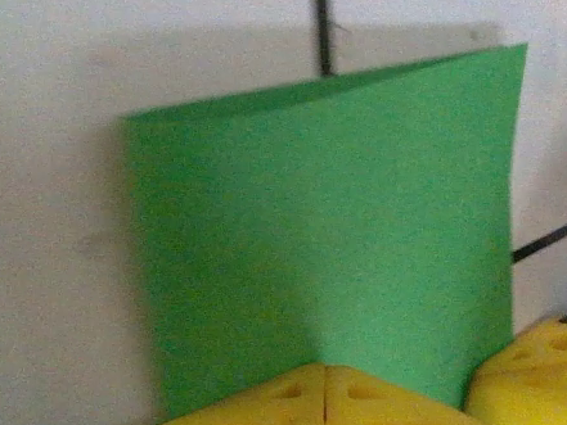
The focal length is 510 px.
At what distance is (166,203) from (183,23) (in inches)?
0.98

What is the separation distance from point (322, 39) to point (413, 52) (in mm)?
24

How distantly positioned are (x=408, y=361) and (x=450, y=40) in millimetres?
70

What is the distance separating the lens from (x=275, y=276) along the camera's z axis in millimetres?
84

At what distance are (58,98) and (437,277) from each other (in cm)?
8.4

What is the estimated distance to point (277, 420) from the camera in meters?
0.071

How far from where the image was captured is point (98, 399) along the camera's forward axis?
7.1 centimetres

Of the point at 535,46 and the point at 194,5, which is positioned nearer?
the point at 194,5

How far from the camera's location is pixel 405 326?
10.8cm

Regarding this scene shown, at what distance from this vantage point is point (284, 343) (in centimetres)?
8.7

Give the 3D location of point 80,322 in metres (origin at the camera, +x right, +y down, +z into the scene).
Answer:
(-0.026, 0.014, 0.068)

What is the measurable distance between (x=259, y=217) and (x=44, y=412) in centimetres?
3.9

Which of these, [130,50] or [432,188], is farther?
[432,188]

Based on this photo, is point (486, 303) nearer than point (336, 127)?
No

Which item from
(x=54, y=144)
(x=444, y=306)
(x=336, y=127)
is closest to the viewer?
(x=54, y=144)

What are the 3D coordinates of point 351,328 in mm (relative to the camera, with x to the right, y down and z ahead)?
(13, 22, 97)

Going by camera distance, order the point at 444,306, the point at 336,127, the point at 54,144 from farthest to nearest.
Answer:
the point at 444,306
the point at 336,127
the point at 54,144

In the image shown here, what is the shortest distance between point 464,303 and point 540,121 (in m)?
0.054

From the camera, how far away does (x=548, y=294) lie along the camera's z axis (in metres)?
0.149

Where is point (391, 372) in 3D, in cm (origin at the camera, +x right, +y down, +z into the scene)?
(2.3, 3.4, 10.7)

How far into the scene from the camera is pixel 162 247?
73mm

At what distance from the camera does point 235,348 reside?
3.22 inches

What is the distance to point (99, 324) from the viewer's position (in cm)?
7.0
